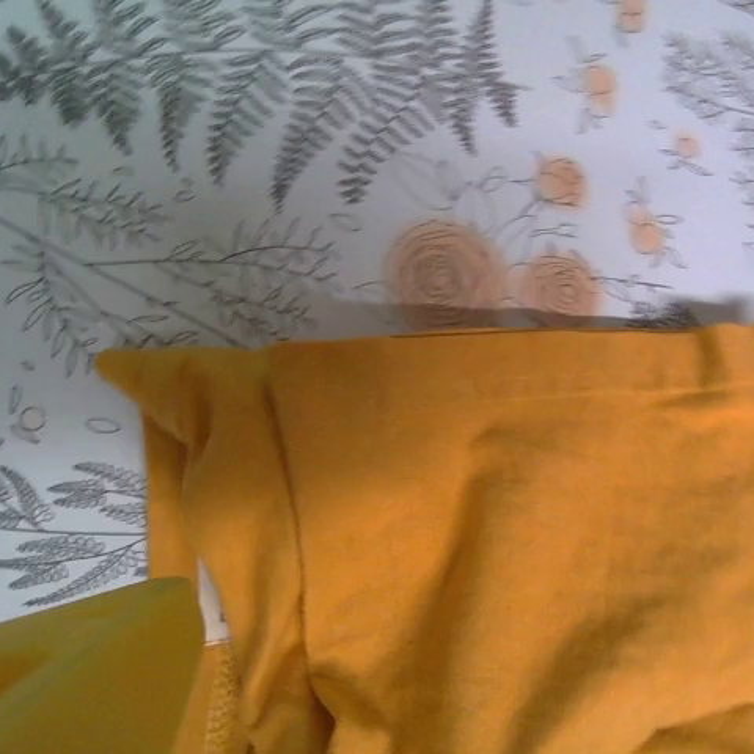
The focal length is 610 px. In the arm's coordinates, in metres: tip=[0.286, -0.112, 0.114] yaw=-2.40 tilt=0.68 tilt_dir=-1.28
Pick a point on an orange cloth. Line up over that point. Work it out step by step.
Orange cloth: pixel (511, 517)
Spot straight below the gripper: (390, 546)
Offset right in the image ≈ 0.036 m
Offset up in the image ≈ 0.007 m
Image right, in the arm's axes = (cos(yaw), sin(yaw)) = (cos(-2.40), sin(-2.40)) = (-0.737, -0.675)
Image up, in the arm's axes = (-sin(yaw), cos(yaw)) = (0.675, -0.737)
Move = offset right · image right + offset up · image up = 0.036 · (-0.737, -0.675) + 0.007 · (0.675, -0.737) = (-0.022, -0.029) m
New position = tip + move = (0.286, -0.112) + (-0.022, -0.029) = (0.264, -0.141) m
Distance to move = √((-0.022)² + (-0.029)²) = 0.036 m
Already lined up (within 0.02 m)? 0.036 ≥ 0.02, so no
